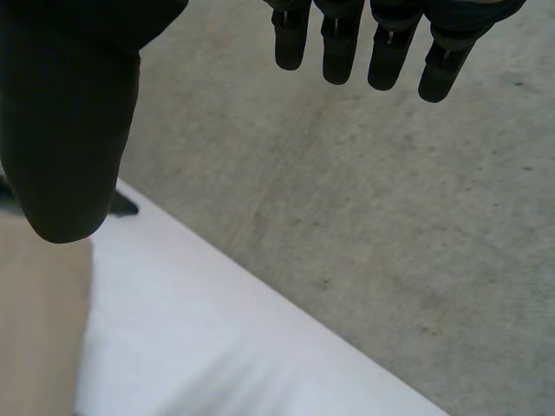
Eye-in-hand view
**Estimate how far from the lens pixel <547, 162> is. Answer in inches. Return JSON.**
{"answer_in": 22.5}

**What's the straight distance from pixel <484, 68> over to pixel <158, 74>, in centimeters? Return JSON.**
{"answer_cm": 69.7}

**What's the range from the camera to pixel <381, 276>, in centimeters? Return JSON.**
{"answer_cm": 66.0}

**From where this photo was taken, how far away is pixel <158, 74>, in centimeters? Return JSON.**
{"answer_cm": 82.6}

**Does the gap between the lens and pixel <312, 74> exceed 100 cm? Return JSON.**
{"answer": false}

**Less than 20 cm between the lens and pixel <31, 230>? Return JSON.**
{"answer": false}

